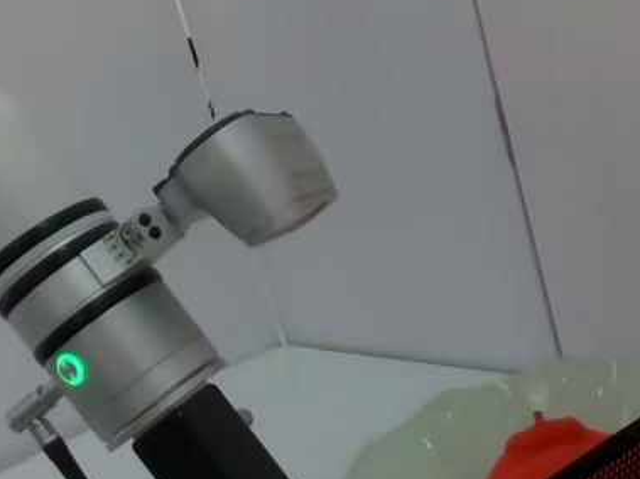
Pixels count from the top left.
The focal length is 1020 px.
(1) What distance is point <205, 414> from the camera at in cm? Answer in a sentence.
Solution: The z-distance from the camera to point <205, 414> is 37.5 cm.
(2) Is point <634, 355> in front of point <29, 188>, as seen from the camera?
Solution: No
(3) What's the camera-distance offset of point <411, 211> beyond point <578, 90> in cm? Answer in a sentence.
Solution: The front-to-back separation from point <578, 90> back to point <411, 211> is 18.3 cm.
